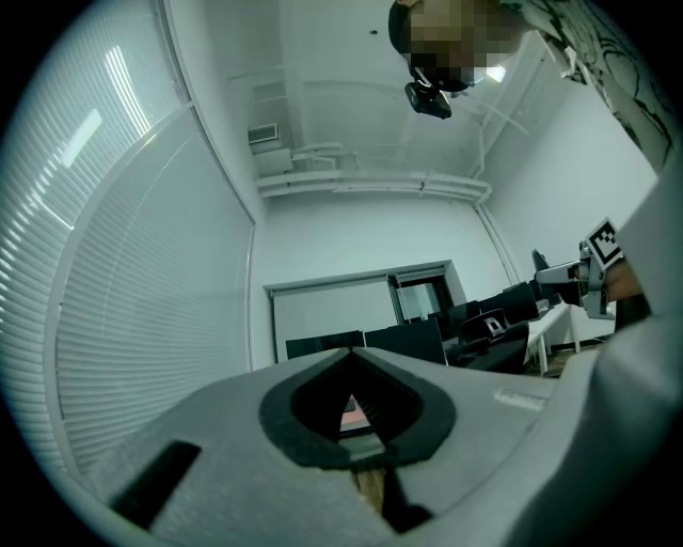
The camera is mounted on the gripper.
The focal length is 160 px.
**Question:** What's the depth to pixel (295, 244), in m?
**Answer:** It's about 1.71 m away.

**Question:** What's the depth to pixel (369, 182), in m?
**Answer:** It's about 1.77 m away.

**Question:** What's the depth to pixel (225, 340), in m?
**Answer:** It's about 0.85 m away.

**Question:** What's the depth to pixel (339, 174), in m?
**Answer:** It's about 1.59 m away.

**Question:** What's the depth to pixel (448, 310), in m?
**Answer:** It's about 1.45 m away.

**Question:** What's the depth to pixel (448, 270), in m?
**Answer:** It's about 1.82 m away.

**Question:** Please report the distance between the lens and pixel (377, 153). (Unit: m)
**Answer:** Approximately 2.00 m.

